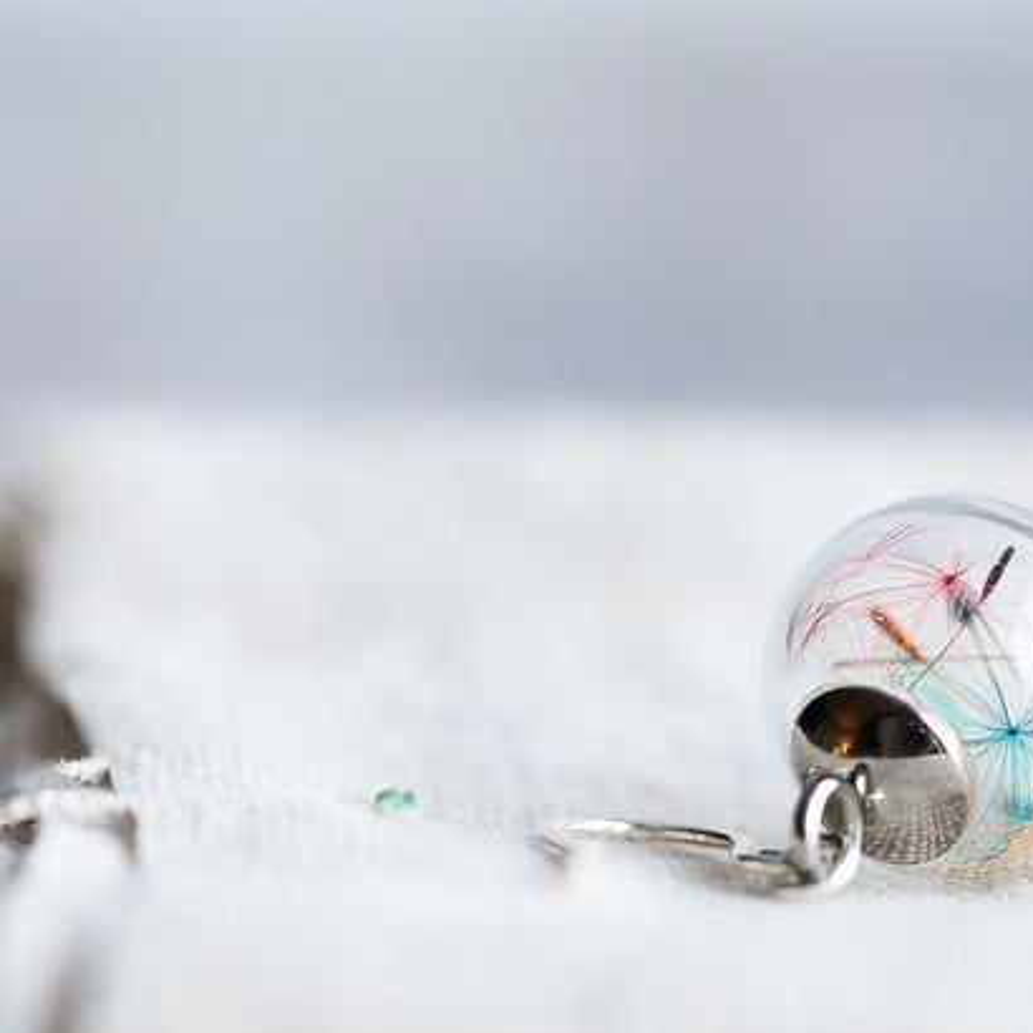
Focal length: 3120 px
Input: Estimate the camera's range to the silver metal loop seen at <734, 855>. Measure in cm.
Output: 13.6 cm
